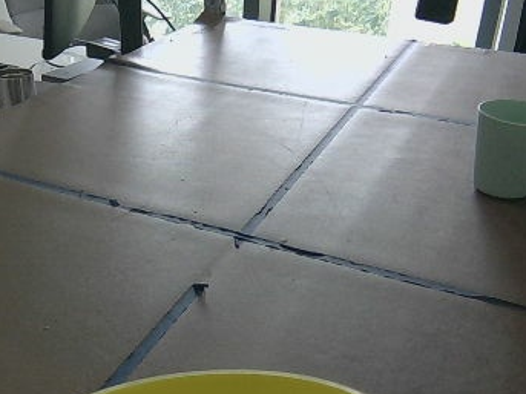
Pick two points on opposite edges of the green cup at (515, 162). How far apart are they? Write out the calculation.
True span ≈ 10.1 cm
Edge pixels: (512, 199), (521, 101)
Span in the image = √((521 - 512)² + (199 - 101)²) = 98 px
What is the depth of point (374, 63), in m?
1.12
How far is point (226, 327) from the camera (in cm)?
52.0
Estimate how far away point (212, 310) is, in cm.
53.9
